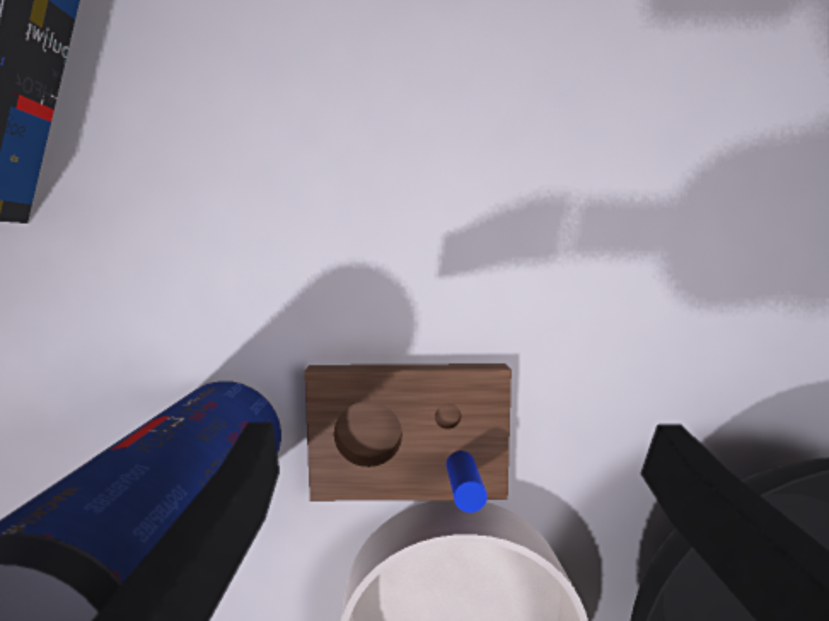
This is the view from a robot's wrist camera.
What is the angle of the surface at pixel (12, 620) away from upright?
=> About 90 degrees.
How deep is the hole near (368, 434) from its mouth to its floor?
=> About 1.1 cm.
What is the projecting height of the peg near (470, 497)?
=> About 3.1 cm.
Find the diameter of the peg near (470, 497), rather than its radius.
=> About 1.4 cm.
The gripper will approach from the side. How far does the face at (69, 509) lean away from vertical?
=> About 0 degrees.
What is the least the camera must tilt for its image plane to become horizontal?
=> About 7 degrees.
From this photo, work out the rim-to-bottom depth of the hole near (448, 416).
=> About 0.4 cm.
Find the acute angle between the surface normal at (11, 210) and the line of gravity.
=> About 90 degrees.
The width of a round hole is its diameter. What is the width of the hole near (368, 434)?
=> About 3.2 cm.
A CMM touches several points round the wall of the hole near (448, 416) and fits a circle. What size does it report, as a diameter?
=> About 1.2 cm.
